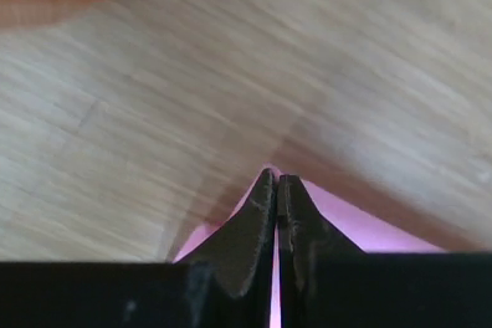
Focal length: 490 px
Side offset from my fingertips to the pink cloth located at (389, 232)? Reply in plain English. Should be 4.6 centimeters right.
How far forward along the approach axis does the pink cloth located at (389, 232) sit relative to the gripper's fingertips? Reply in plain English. 1.6 centimeters in the pointing direction.
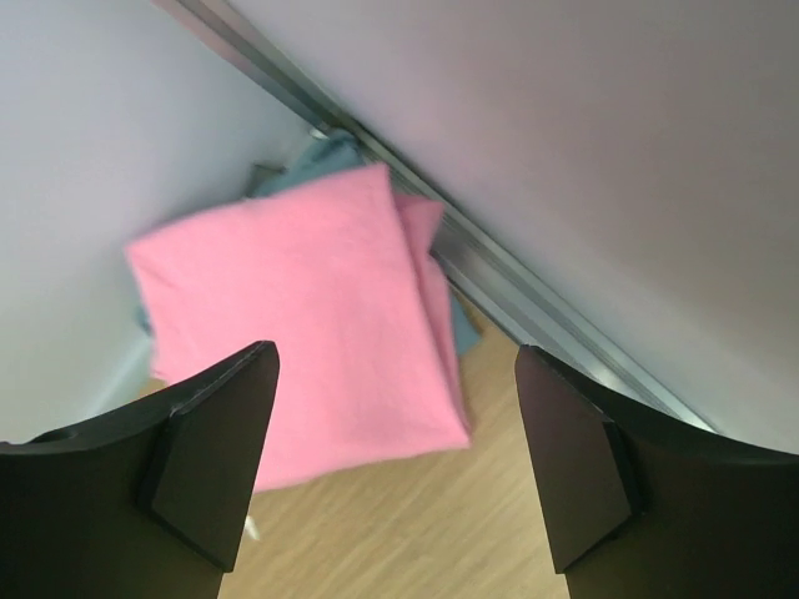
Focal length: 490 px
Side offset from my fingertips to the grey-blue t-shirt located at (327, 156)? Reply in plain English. Should be 5.9 centimeters left.
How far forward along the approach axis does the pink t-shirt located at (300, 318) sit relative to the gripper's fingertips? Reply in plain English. 14.4 centimeters in the pointing direction.
